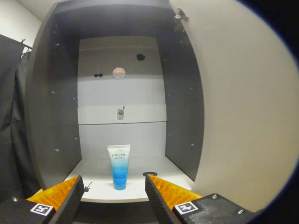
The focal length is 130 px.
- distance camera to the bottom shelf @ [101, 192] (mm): 237
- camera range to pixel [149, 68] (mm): 544
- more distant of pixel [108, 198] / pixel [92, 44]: pixel [92, 44]
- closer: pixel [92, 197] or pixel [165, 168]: pixel [92, 197]
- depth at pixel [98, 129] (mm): 473
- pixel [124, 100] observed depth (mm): 507
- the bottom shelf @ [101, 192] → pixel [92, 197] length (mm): 30
